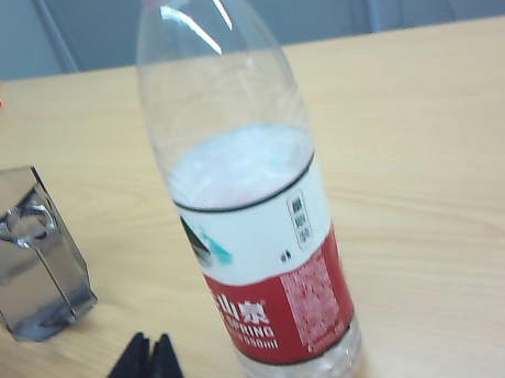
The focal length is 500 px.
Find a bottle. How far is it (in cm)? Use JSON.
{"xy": [224, 111], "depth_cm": 17.0}
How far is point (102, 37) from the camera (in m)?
2.476
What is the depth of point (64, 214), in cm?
49.6
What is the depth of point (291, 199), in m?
0.188
